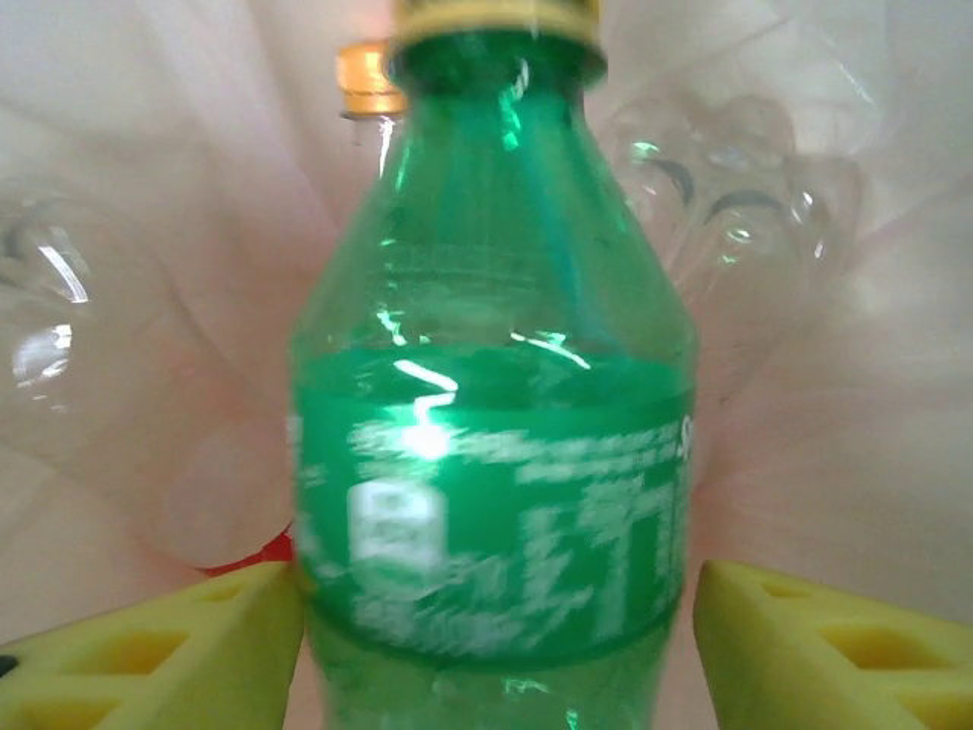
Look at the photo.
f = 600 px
Pushing the orange cap located at 367,76 to the green bottle located at 487,457 moves it, in depth from the camera, closer
In image terms, the vertical direction the orange cap located at 367,76 must move to reach the green bottle located at 487,457 is down.
The sideways direction that takes the gripper toward the orange cap located at 367,76 is left.
